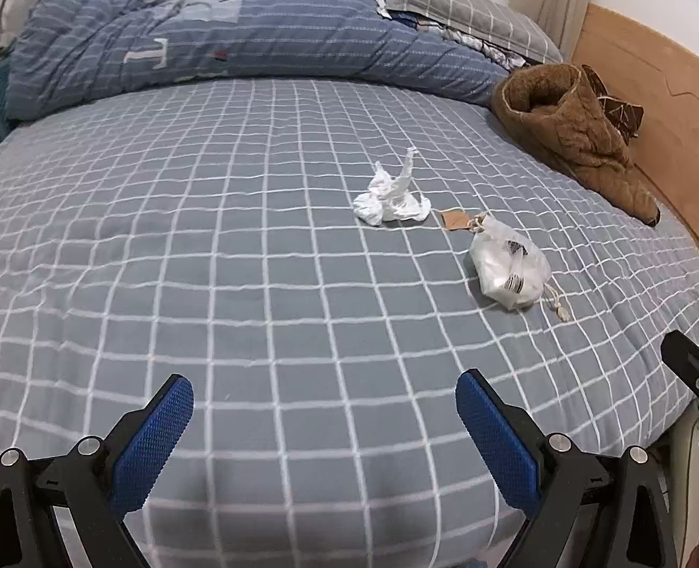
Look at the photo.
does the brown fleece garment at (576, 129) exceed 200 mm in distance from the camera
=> Yes
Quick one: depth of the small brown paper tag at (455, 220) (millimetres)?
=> Around 381 mm
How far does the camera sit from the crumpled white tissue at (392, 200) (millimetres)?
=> Around 366 mm
